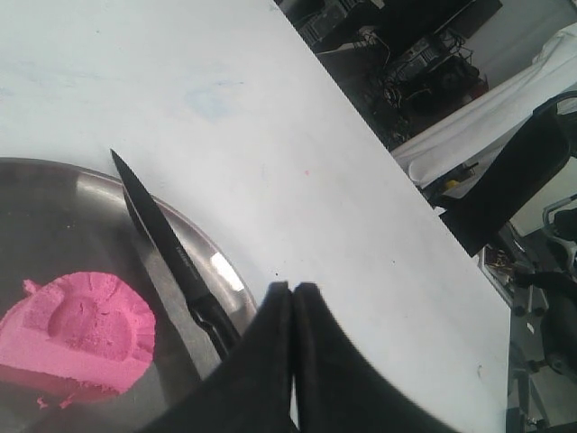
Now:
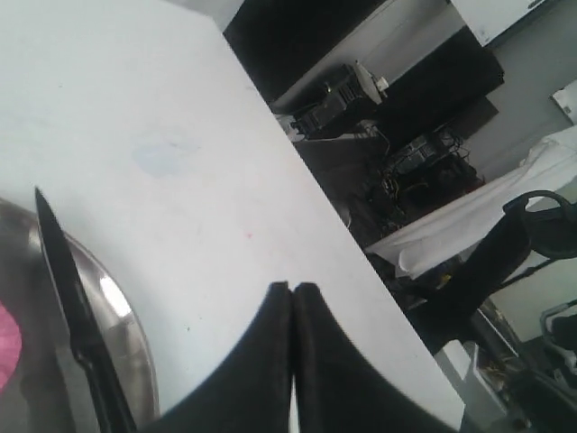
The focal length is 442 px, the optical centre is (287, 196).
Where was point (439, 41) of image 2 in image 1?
out of view
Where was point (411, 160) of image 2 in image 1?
[413, 65]
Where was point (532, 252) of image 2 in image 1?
[570, 158]
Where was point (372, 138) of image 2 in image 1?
[372, 46]
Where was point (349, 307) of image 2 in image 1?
[404, 232]
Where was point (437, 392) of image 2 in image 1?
[489, 303]
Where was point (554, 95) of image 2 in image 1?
out of view
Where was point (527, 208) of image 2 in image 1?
[561, 112]
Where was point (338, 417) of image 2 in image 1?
on the gripper
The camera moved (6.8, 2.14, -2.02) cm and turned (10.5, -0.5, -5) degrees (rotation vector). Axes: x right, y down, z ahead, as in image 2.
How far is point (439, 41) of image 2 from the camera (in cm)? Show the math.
Match in image 1: out of view, so can't triangulate
Depth ≈ 330.9 cm
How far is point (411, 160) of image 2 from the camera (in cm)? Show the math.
Match in image 1: (413, 65)
Lens distortion: small
Corrected for the turn = (413, 65) rotated by (-10.5, 0.5, 5) degrees = (420, 160)
Disparity in x = 420 − 411 = 9 px, too small to triangulate
Depth ≈ 411.0 cm
